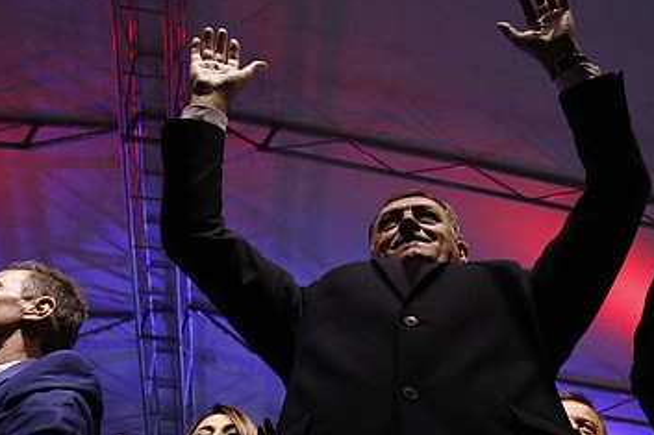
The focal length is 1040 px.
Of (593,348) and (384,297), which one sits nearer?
(384,297)

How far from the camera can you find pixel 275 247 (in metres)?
7.83

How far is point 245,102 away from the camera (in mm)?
6817

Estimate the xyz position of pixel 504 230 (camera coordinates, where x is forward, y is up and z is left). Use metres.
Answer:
(7.04, -0.09, -1.22)

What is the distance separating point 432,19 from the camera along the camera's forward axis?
5.94 meters

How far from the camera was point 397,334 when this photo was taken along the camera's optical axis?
1631 millimetres

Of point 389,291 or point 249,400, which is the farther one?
point 249,400

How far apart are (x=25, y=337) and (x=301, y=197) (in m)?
4.71

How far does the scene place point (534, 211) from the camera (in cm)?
681

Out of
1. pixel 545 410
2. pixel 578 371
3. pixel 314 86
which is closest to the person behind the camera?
pixel 545 410

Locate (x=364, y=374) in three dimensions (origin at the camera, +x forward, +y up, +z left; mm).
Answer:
(1565, -238, -56)

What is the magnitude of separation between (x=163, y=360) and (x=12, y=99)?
277 cm

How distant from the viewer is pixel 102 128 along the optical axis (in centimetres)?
699

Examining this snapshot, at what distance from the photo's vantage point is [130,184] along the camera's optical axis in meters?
7.05

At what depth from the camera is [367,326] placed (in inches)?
66.0

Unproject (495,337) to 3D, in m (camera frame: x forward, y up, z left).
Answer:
(1.64, -0.19, -0.27)

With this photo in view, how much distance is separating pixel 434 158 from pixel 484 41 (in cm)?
105

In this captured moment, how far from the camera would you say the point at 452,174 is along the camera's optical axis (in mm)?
6864

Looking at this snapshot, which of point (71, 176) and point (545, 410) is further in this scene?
point (71, 176)

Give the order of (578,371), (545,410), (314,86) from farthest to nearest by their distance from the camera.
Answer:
(578,371), (314,86), (545,410)

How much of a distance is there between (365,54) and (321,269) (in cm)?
214

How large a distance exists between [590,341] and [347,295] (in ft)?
20.4

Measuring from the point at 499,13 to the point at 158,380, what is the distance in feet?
15.2
